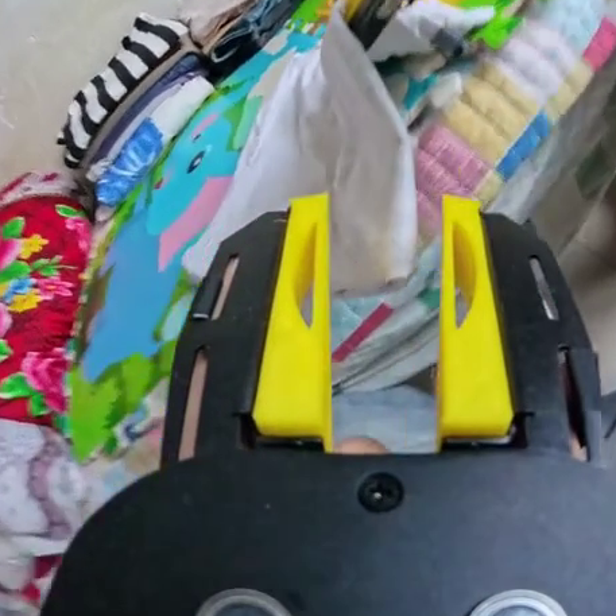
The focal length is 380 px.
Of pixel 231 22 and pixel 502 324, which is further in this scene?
pixel 231 22

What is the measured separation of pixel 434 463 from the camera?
57mm

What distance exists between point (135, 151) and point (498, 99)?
88.2cm

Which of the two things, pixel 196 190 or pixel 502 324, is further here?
pixel 196 190

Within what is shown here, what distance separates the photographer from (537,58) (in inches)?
11.08

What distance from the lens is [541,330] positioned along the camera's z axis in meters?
0.072

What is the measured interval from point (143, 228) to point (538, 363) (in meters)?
0.786

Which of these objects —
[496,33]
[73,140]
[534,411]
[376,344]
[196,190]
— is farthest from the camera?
[73,140]

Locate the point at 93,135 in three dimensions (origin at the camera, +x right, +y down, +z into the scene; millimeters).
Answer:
(-561, -384, 828)

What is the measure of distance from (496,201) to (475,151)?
6.4 centimetres

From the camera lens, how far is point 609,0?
24.0cm

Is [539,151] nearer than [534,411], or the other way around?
[534,411]

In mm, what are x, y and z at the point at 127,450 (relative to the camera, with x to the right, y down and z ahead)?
(-254, 209, 509)

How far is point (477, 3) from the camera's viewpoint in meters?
0.290

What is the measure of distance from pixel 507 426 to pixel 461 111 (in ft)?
1.163

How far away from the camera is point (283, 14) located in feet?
2.459

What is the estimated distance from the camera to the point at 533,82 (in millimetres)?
292

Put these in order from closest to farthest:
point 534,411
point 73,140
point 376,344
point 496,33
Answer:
point 534,411
point 496,33
point 376,344
point 73,140

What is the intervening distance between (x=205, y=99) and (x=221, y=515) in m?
1.013

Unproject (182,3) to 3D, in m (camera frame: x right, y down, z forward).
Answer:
(-0.465, -0.921, 0.939)

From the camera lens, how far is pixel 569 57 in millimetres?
274

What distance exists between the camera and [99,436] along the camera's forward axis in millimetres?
539

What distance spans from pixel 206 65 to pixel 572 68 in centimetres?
87.4
